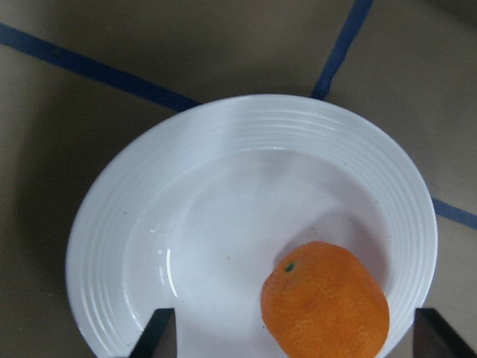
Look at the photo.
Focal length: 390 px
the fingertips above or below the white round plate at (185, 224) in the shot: Below
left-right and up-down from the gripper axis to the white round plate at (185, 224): 6 cm to the left, 2 cm up
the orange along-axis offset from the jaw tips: 4 cm
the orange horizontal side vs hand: Right
